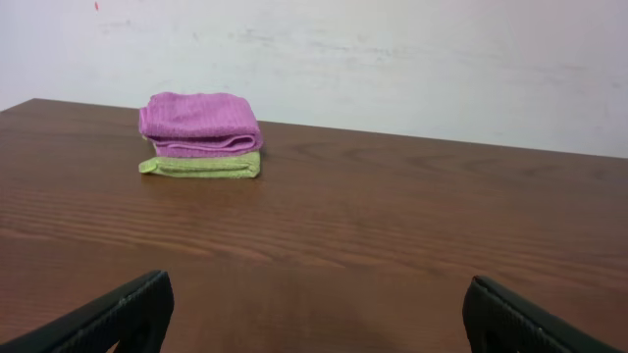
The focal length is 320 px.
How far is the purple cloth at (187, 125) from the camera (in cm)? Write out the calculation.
Real size ≈ 15.1 cm
Edge pixels: (139, 125), (257, 125)
Size in the image = 257 - 139 = 118 px
Depth = focal length * real size / size in the image = 320 * 15.1 / 118 = 40.9 cm
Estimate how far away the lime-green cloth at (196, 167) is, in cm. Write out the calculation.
Real size ≈ 15.7 cm
Edge pixels: (140, 171), (259, 164)
Size in the image = sqrt((259 - 140)^2 + (171 - 164)^2) = 119 px
Depth = focal length * real size / size in the image = 320 * 15.7 / 119 = 42.2 cm
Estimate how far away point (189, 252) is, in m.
0.323
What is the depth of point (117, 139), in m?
0.505
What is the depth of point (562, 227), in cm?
41.9
